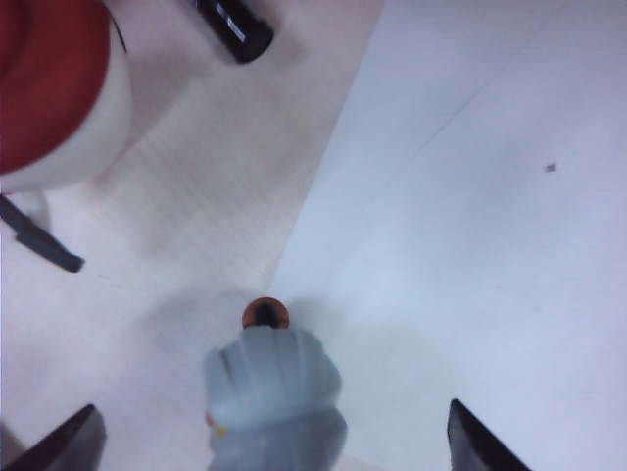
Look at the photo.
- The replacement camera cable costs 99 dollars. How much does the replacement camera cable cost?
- 99 dollars
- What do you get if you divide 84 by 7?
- It's 12
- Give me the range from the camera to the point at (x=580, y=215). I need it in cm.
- around 17.8 cm
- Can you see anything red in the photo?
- Yes, part of a rounded red and white object is in view.
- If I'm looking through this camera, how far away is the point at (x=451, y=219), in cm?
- around 17.4 cm
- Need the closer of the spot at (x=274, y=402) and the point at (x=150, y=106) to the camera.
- the spot at (x=274, y=402)
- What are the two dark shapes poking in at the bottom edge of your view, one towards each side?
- They look like the tips of your own gripper's fingers.
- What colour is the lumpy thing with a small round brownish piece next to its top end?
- Grey
